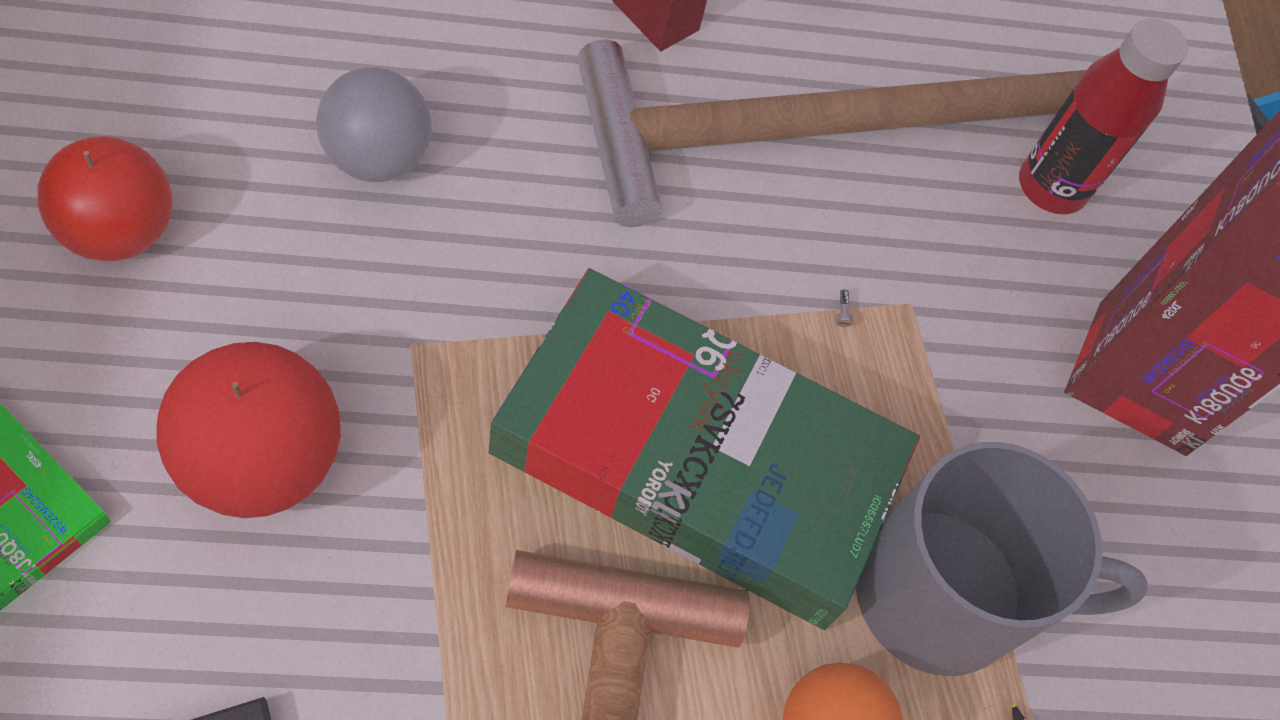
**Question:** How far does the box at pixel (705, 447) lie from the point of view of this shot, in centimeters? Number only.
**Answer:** 60.1

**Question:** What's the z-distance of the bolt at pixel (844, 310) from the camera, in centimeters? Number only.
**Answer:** 68.4

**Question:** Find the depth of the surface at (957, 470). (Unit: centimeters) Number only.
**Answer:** 58.5

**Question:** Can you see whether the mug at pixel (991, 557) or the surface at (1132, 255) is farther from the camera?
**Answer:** surface at (1132, 255)

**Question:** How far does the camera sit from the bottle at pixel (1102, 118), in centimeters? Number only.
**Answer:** 66.9

